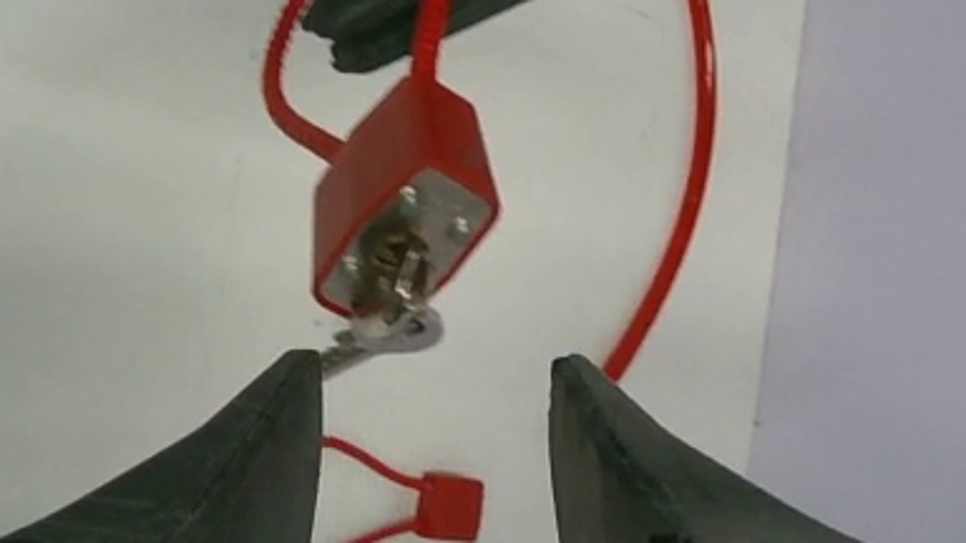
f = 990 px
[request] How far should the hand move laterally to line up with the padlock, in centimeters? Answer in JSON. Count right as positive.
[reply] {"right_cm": -0.4}
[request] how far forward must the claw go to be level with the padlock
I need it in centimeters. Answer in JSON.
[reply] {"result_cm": 2.0}
